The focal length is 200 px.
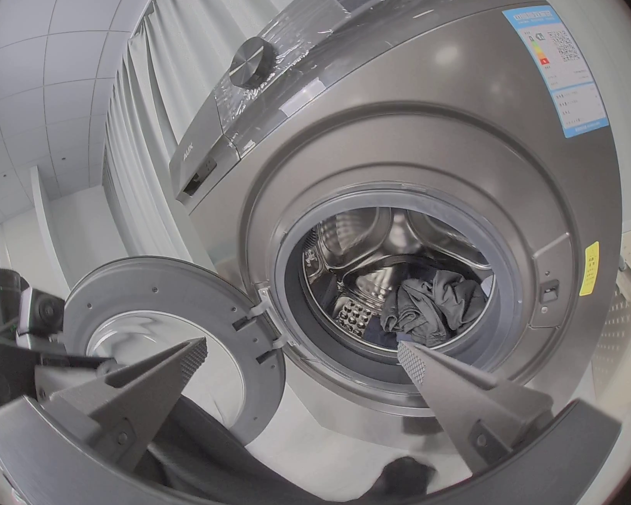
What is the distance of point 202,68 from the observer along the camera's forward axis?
70.1 centimetres

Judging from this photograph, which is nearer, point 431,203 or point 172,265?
point 431,203

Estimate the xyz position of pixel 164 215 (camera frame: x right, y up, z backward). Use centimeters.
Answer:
(-102.3, 24.5, -112.5)

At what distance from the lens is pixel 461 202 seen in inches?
5.92

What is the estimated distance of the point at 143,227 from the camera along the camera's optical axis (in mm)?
1464

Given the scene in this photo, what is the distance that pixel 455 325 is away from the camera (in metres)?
0.325

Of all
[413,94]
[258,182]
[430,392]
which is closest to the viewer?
[430,392]

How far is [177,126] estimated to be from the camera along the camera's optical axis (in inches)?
36.63

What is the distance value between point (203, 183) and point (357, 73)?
10.80 inches

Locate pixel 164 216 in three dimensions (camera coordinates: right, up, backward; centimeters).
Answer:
(-102.6, 24.0, -112.9)

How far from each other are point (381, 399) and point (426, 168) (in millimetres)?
377

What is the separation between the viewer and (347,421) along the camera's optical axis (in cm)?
40.8

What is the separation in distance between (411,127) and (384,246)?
1.235ft

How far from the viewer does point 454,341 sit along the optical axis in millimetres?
276

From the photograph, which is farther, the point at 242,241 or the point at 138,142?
the point at 138,142

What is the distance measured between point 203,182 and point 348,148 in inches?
9.61

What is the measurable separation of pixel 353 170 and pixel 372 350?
0.331 m

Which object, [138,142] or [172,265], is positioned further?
[138,142]

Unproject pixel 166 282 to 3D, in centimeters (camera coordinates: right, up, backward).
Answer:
(-22.9, -4.9, -25.8)

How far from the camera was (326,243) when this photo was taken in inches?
23.51

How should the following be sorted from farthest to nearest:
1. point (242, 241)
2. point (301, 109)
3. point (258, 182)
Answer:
1. point (242, 241)
2. point (258, 182)
3. point (301, 109)

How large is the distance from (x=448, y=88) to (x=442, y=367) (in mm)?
186

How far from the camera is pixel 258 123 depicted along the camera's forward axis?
19.7cm
